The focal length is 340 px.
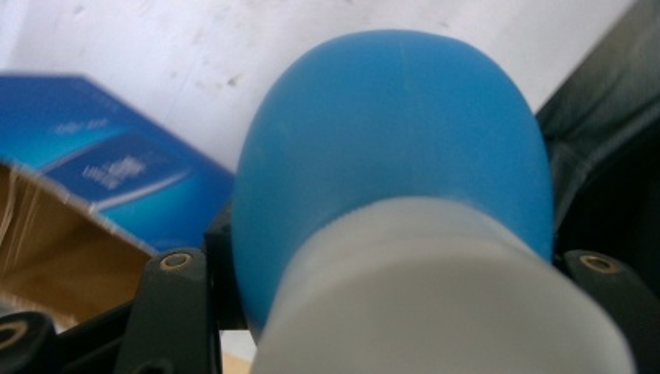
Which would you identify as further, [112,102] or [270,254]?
[112,102]

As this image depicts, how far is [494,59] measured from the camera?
30.6cm

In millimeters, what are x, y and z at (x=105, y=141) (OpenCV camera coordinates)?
(-178, -37, 265)

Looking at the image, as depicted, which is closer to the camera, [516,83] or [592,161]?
[516,83]

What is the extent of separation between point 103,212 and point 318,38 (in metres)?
0.224

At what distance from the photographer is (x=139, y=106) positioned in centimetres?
34.0

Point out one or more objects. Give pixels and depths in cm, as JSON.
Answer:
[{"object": "blue box", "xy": [117, 164], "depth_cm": 25.1}]

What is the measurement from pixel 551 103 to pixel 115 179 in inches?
19.50

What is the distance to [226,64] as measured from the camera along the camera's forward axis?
32.2 centimetres

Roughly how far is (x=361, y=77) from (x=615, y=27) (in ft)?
1.428

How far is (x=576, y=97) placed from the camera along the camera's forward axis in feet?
1.380

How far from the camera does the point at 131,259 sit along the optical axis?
31.0cm

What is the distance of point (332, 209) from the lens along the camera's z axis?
0.078 metres

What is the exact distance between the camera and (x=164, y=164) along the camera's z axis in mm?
290

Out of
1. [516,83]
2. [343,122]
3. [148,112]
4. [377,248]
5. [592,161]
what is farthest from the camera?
[592,161]

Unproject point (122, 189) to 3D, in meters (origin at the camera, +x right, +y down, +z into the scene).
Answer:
(-0.144, 0.001, 0.232)

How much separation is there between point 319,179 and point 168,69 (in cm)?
31.1

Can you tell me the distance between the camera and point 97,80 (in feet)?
1.094
